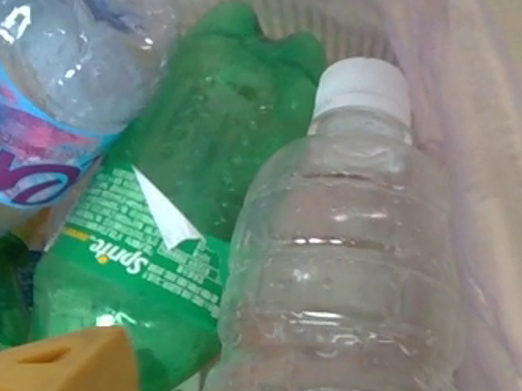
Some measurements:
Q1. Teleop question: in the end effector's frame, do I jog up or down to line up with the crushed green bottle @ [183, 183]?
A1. Down.

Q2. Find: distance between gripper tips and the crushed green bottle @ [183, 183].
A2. About 102 mm.

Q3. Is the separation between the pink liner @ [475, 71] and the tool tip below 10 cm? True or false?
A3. true

